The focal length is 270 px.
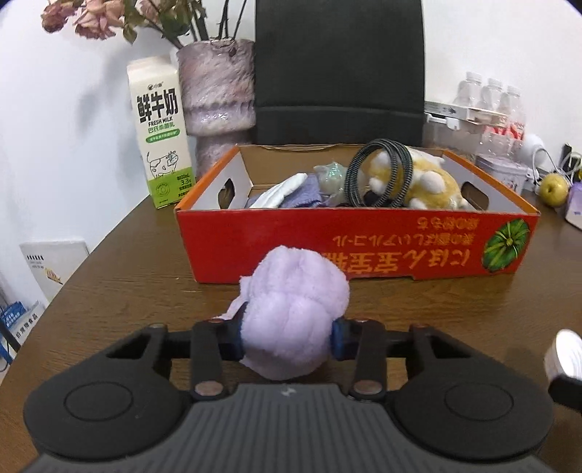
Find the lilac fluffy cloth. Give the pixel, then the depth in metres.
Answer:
(293, 314), 0.106 metres

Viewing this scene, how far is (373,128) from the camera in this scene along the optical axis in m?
0.362

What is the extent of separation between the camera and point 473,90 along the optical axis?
1.233ft

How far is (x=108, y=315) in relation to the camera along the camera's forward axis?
192mm

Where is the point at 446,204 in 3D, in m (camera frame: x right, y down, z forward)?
(0.138, -0.034, 0.209)

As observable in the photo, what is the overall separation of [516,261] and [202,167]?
1.460ft

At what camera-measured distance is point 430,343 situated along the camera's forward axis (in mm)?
84

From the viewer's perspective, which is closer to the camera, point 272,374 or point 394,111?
point 272,374

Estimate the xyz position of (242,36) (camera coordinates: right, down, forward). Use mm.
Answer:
(-86, -373, 381)

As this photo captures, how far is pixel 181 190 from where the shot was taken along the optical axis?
1.260 feet

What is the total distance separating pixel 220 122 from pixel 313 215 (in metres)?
0.255

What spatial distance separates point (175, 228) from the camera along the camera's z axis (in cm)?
32.0

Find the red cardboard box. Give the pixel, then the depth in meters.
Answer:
[363, 250], 0.198 meters

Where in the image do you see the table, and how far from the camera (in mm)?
[127, 276], 239 mm

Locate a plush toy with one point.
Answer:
[429,181]

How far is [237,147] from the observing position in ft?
1.208

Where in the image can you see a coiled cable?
[382, 170]

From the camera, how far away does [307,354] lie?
0.344 feet

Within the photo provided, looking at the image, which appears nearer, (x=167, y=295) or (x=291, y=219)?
(x=291, y=219)

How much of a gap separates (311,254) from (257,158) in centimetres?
29.3

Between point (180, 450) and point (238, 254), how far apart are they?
0.171 metres

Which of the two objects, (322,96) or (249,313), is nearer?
(249,313)
